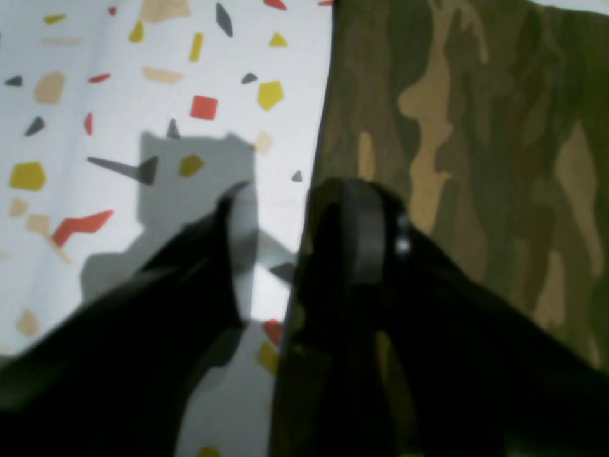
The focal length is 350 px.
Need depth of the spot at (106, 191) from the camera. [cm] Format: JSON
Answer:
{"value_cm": 11.2}
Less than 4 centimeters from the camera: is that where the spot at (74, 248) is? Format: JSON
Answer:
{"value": false}
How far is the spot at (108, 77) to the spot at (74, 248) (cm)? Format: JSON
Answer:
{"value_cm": 6.0}
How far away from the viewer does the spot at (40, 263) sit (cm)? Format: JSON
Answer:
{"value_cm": 10.6}
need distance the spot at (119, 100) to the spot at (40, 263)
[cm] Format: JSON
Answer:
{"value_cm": 5.9}
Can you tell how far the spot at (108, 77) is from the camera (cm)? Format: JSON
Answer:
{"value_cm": 12.0}
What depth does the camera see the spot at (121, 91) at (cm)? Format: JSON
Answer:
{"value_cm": 11.9}
